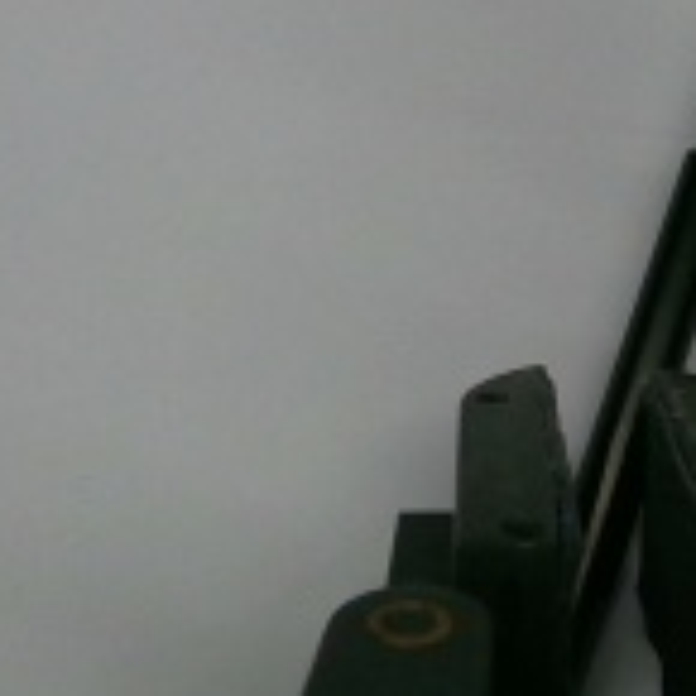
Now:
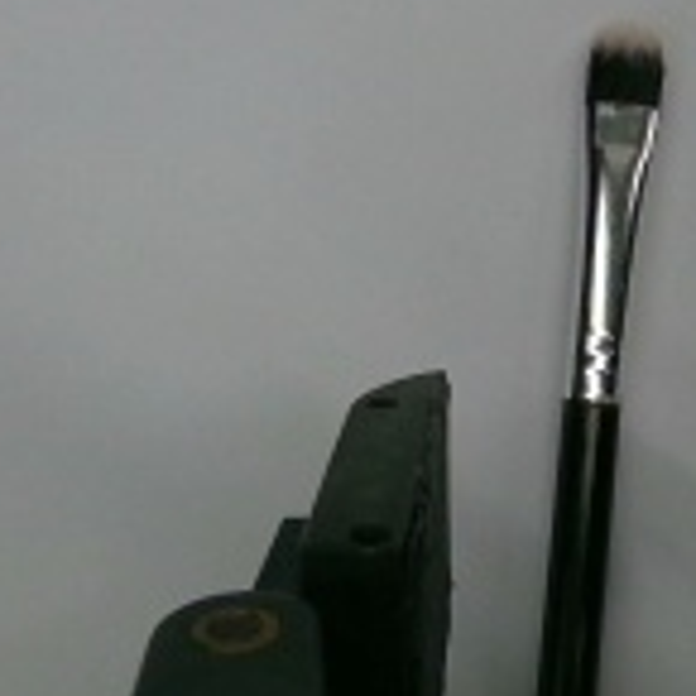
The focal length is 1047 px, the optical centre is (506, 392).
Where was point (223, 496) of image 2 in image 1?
[206, 313]
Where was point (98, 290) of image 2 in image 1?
[51, 130]
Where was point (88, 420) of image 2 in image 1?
[51, 257]
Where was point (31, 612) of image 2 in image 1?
[3, 465]
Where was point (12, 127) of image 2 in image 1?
out of view
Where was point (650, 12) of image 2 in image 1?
out of view
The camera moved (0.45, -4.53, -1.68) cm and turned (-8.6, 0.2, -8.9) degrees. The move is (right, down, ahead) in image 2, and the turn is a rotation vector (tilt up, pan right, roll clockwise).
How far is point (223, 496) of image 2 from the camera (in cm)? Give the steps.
Same point in image 1: (206, 313)
Lens distortion: small
With the camera's turn undone = (206, 313) rotated by (8.6, -0.2, 8.9) degrees = (223, 105)
Disparity in y = 105 - 496 = -391 px
Pixels from centre = 105 - 392 = -287 px
Depth = (focal length * move down - pixels from centre * move ahead) / disparity = (1047 * (-4.53) - (-287) * (-1.68)) / (-391) = (-4742.91 - 482.16) / (-391) = -5225.07 / (-391) = 13.4 cm
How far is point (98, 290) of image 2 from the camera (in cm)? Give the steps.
Same point in image 1: (51, 130)
Lens distortion: small
With the camera's turn undone = (51, 130) rotated by (8.6, -0.2, 8.9) degrees = (82, -118)
Disparity in y = -118 - 290 = -408 px
Pixels from centre = -118 - 392 = -510 px
Depth = (focal length * move down - pixels from centre * move ahead) / disparity = (1047 * (-4.53) - (-510) * (-1.68)) / (-408) = (-4742.91 - 856.8) / (-408) = -5599.71 / (-408) = 13.7 cm
